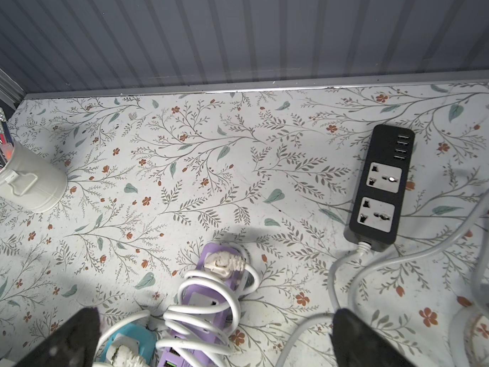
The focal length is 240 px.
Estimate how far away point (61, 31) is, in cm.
50.5
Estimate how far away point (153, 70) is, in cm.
54.0
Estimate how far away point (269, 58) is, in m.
0.45
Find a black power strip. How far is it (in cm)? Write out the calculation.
Location: (381, 183)
Opposite edges: (367, 243), (400, 127)
Apparent size = sqrt((400 - 367)^2 + (243 - 127)^2) = 121 px
Physical size ≈ 16.1 cm
Distance = focal length * physical size / apparent size = 240 * 16.1 / 121 = 31.9 cm
